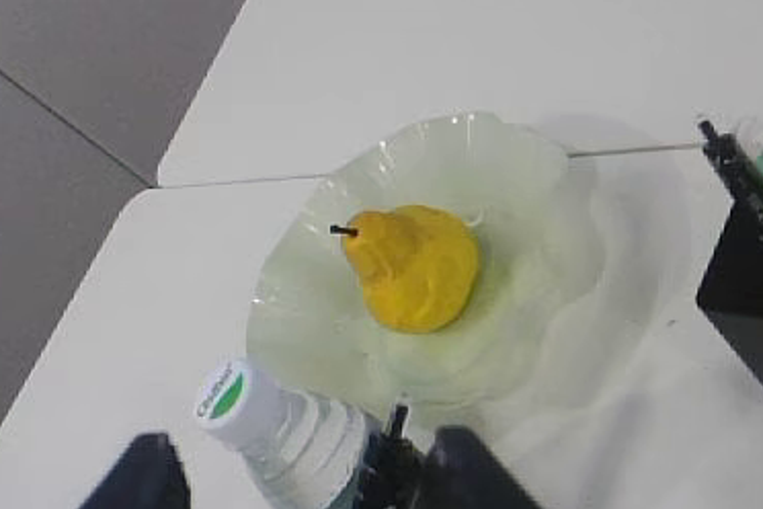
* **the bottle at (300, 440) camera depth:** 0.398 m
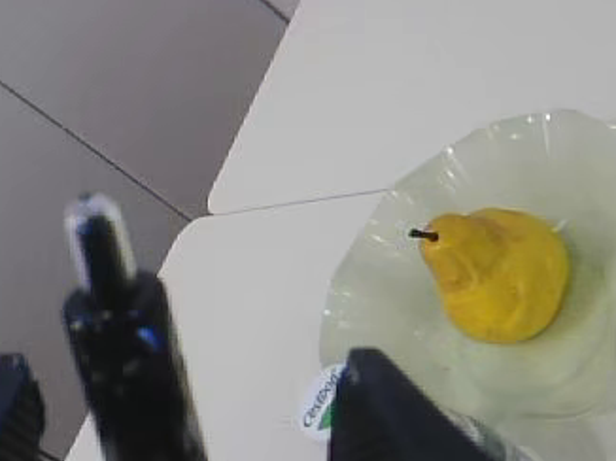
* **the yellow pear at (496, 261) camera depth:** 0.487 m
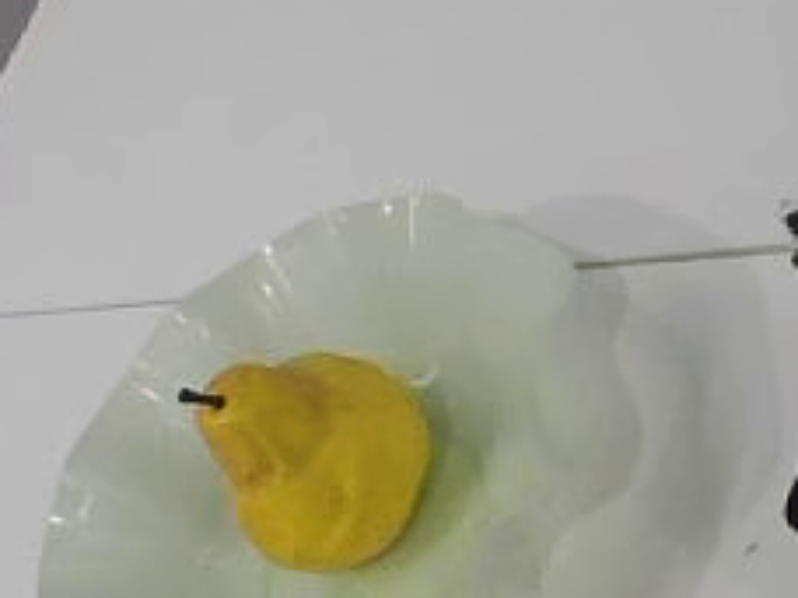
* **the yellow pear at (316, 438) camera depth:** 0.555 m
